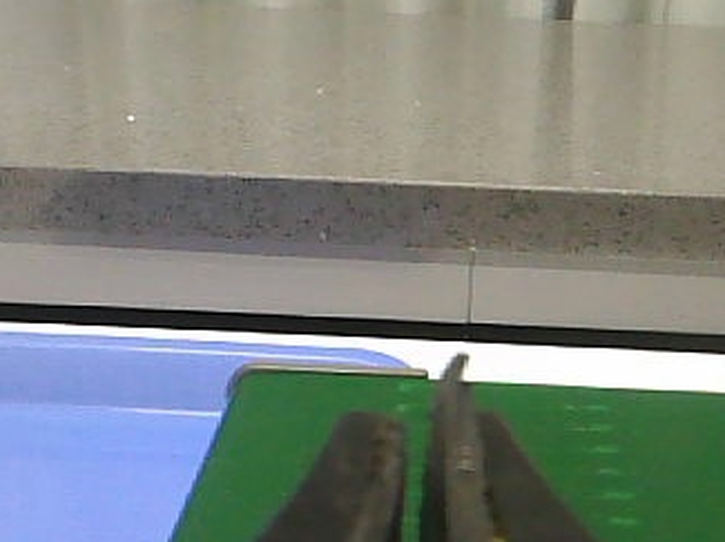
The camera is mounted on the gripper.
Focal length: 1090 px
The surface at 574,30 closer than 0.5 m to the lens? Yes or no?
no
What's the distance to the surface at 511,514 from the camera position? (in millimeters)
around 92 mm
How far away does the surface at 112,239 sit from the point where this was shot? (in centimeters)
around 62.9 cm
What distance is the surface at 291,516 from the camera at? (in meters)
around 0.092 m
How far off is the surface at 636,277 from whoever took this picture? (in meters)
around 0.610 m
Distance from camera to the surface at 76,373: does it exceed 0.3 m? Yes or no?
yes
